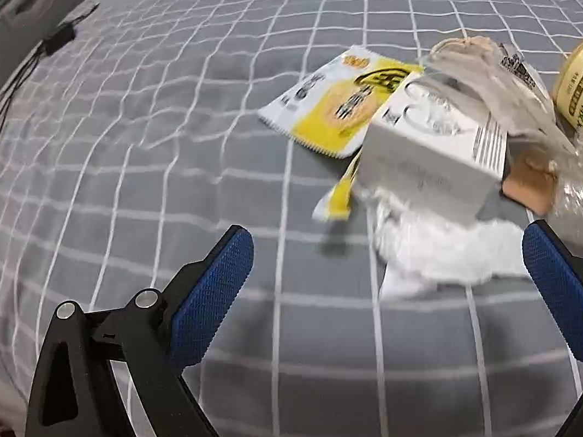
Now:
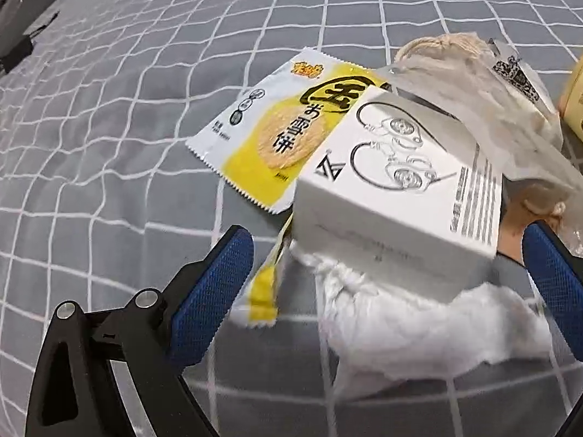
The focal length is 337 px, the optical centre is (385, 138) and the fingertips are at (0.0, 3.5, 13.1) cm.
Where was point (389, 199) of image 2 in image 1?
[431, 138]
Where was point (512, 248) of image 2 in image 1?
[515, 195]
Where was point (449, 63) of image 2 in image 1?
[470, 56]
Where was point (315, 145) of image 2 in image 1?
[370, 113]
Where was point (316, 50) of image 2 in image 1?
[362, 48]
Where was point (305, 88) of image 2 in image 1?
[357, 75]
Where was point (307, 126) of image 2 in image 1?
[362, 101]
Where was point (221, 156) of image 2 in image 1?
[290, 121]
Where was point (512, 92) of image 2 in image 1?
[516, 81]
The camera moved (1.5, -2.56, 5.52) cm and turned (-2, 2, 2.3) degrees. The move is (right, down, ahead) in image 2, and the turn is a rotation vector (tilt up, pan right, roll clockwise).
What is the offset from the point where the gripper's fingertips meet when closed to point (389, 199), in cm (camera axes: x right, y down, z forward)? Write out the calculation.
Same point in image 1: (431, 138)
Lens distortion: small
Without the rotation = (431, 138) rotated by (2, -2, -2.3) degrees = (419, 125)
Shift in y = 125 - 199 = -74 px
Pixels from centre = 125 - 138 = -13 px
Depth = (focal length × move down - pixels from centre × move ahead) / shift = (337 × (-2.56) - (-13) × 5.52) / (-74) = (-862.72 - (-71.76)) / (-74) = -790.96 / (-74) = 10.7 cm
Right of the camera = (x - centre x) × depth / focal length = (389 - 385) × 10.7 / 337 = 0.1 cm
Down from the camera = (y - centre y) × depth / focal length = (199 - 138) × 10.7 / 337 = 1.9 cm
From the fingertips = (right, down, depth) - fingertips = (0.1, 1.9, 10.7) - (0.0, 3.5, 13.1) = (0.1, -1.6, -2.4) cm
Would closing now pinch that exact spot? no
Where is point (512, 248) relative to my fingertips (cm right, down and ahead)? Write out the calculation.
Same point in image 1: (515, 195)
Lens distortion: large, but it has little effect on this depth
Without the rotation = (515, 195) rotated by (2, -2, -2.3) degrees = (503, 177)
Shift in y = 177 - 248 = -71 px
Pixels from centre = 177 - 138 = 39 px
Depth = (focal length × move down - pixels from centre × move ahead) / shift = (337 × (-2.56) - 39 × 5.52) / (-71) = (-862.72 - 215.28) / (-71) = -1078 / (-71) = 15.2 cm
Right of the camera ≈ 6.3 cm
Down from the camera ≈ 5.5 cm
From the fingertips = (right, down, depth) - fingertips = (6.3, 5.5, 15.2) - (0.0, 3.5, 13.1) = (6.3, 2.0, 2.1) cm
Would closing now pinch that exact spot? no
